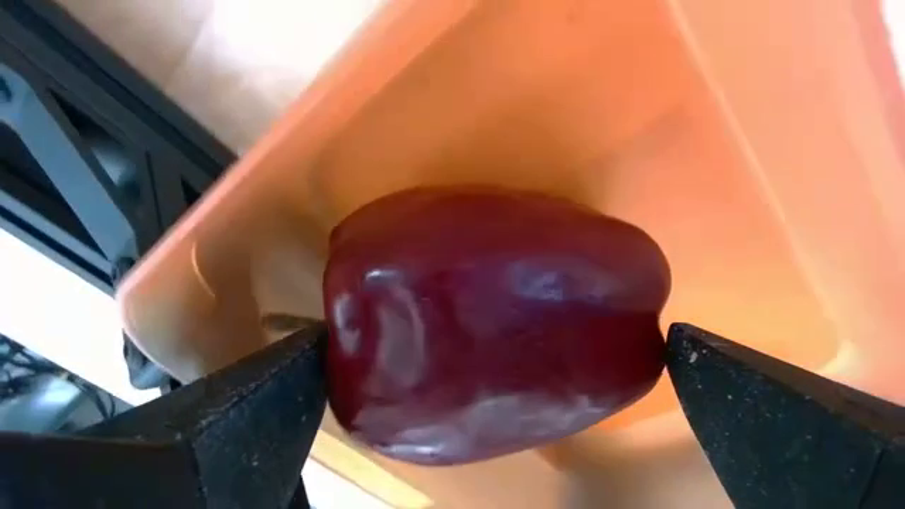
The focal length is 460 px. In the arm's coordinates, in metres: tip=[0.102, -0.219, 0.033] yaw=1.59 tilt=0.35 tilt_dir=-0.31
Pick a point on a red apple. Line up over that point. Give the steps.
Red apple: at (495, 318)
Going straight down, the gripper lands at: (499, 339)
Offset right in the picture ~ -0.002 m
Offset up in the picture ~ 0.016 m
Picture right, in the arm's axes = (cos(yaw), sin(yaw)) = (cos(1.59), sin(1.59)) = (-0.019, 1.000)
Picture up, in the arm's axes = (-sin(yaw), cos(yaw)) = (-1.000, -0.019)
Move = offset right * picture right + offset up * picture up = -0.002 * (-0.019, 1.000) + 0.016 * (-1.000, -0.019) = (-0.016, -0.002) m
New position = tip + move = (0.102, -0.219) + (-0.016, -0.002) = (0.086, -0.221) m
Distance to move = sqrt((-0.016)**2 + (-0.002)**2) = 0.016 m
Lined up before the move (within 0.02 m)? 0.016 < 0.02, so yes
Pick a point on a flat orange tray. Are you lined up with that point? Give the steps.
Flat orange tray: at (679, 129)
Going straight down, the gripper lands at: (499, 339)
Offset right in the picture ~ 0.047 m
Offset up in the picture ~ 0.032 m
Picture right, in the arm's axes = (cos(yaw), sin(yaw)) = (cos(1.59), sin(1.59)) = (-0.019, 1.000)
Picture up, in the arm's axes = (-sin(yaw), cos(yaw)) = (-1.000, -0.019)
Move = offset right * picture right + offset up * picture up = 0.047 * (-0.019, 1.000) + 0.032 * (-1.000, -0.019) = (-0.033, 0.046) m
New position = tip + move = (0.102, -0.219) + (-0.033, 0.046) = (0.069, -0.173) m
Distance to move = sqrt((-0.033)**2 + 0.046**2) = 0.057 m
Lined up (within 0.02 m)? 0.057 >= 0.02, so no
